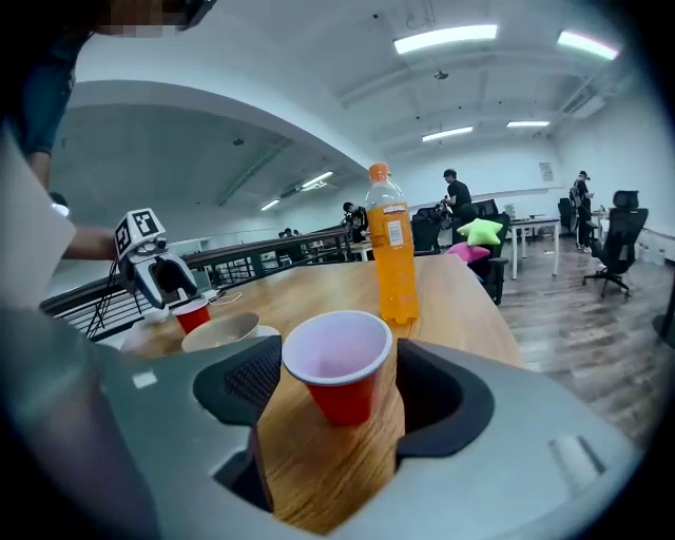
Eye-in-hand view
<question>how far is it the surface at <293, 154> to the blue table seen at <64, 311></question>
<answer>not in this picture</answer>
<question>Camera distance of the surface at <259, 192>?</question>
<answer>around 5.72 m</answer>
